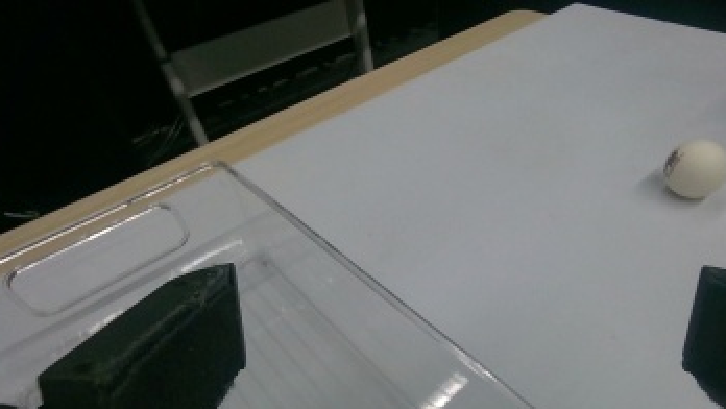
The white ball should sit in the middle of the final image. Adding canvas is not allowed, only trimming: which side, left or right?
=> Left
Would tapping the white ball from the left move it closer to the middle of the image?
=> No
